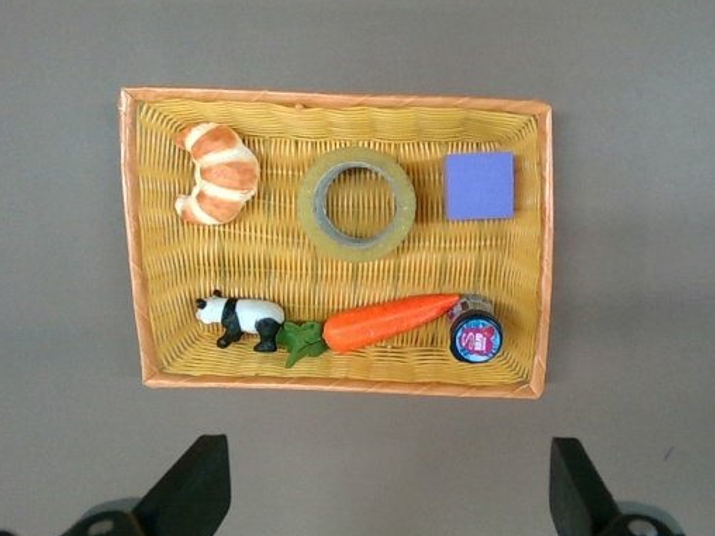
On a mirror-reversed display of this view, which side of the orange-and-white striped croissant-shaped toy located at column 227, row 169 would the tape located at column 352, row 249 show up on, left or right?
Left

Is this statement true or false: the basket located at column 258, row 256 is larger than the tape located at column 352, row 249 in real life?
True

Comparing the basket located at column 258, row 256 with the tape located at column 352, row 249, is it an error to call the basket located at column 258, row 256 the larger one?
No

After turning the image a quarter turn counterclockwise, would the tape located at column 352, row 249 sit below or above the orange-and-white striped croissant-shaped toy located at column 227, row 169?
Above

